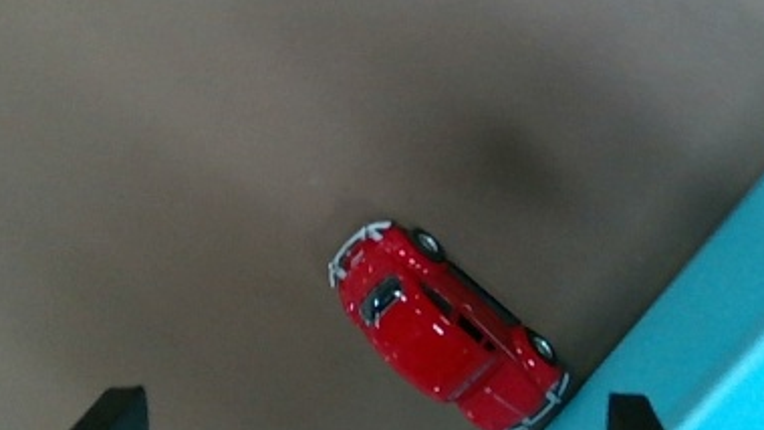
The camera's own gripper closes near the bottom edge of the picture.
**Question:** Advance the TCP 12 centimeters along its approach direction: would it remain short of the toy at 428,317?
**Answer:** Yes

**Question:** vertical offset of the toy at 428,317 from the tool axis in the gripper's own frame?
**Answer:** 3.4 centimeters down

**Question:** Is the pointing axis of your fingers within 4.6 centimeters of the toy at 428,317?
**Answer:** Yes

